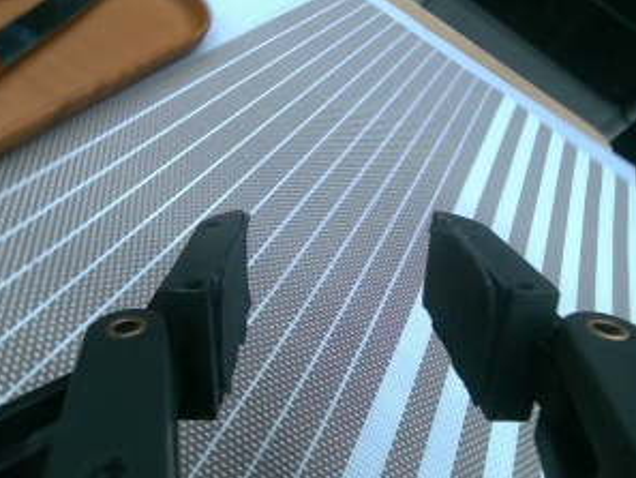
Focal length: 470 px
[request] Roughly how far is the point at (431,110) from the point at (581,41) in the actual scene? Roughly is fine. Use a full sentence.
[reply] From the point at (431,110) to the point at (581,41) it is 56 inches.
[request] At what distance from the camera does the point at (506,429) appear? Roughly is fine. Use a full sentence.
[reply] The camera depth at the point at (506,429) is 7 inches.
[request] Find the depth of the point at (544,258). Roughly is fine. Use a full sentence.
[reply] From the viewpoint of this photo, the point at (544,258) is 10 inches away.
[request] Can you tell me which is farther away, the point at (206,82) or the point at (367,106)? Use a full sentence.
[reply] Given the point at (206,82) and the point at (367,106), the farther one from the lens is the point at (367,106).
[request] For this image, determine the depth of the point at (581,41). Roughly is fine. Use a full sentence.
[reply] In camera coordinates, the point at (581,41) has a depth of 56 inches.
